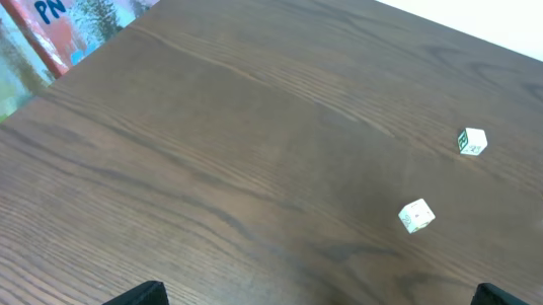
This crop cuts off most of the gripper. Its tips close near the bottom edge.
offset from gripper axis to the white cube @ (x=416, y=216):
right: 5.1 inches / down: 6.1 inches
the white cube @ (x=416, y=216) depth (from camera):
16.7 inches
